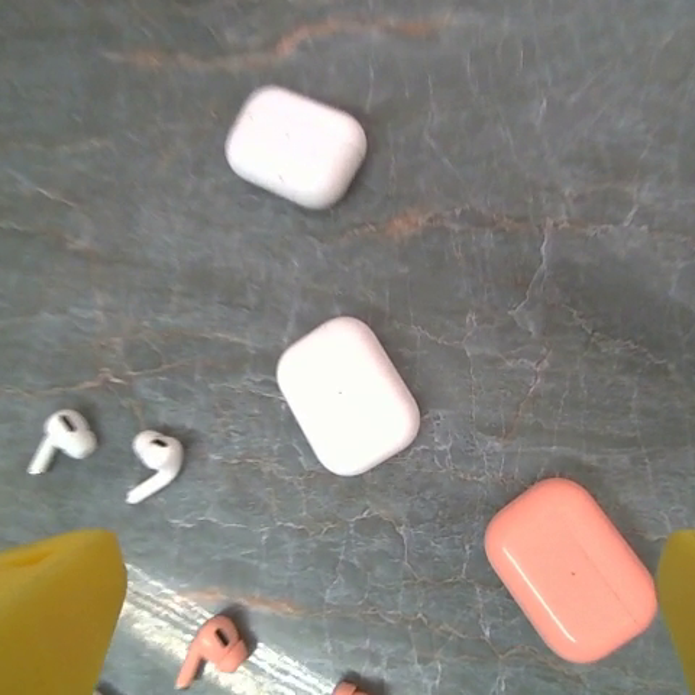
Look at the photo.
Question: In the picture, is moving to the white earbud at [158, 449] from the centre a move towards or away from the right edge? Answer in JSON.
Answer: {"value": "away from"}

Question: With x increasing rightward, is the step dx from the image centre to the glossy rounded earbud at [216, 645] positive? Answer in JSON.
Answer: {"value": "no"}

